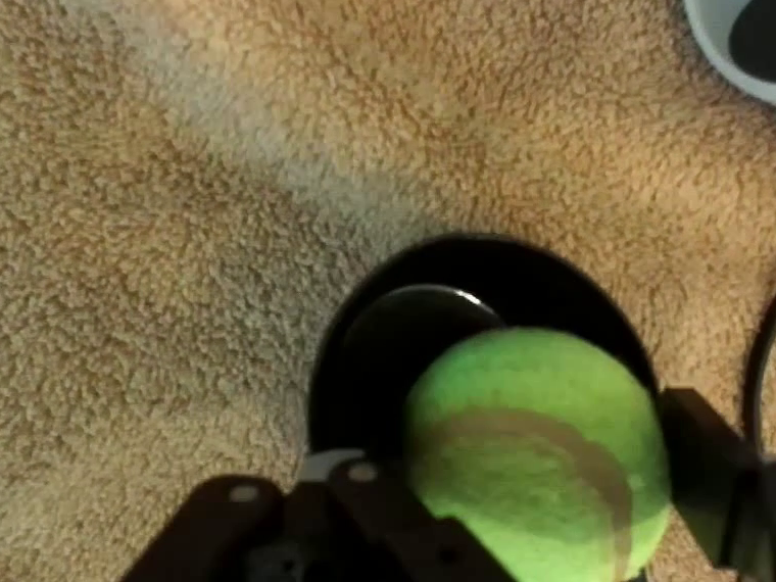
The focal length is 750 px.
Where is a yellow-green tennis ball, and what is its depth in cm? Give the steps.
Location: (533, 435)
Edges: (434, 363), (658, 544)
Span in the image = √((658 − 434)² + (544 − 363)²) = 288 px
Real span ≈ 5.7 cm
Depth = focal length × real span / span in the image = 750 × 5.7 / 288 = 14.8 cm
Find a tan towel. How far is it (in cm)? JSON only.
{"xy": [80, 177], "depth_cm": 18.4}
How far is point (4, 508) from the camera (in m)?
0.185
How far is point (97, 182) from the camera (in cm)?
18.4
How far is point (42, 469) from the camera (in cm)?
18.6
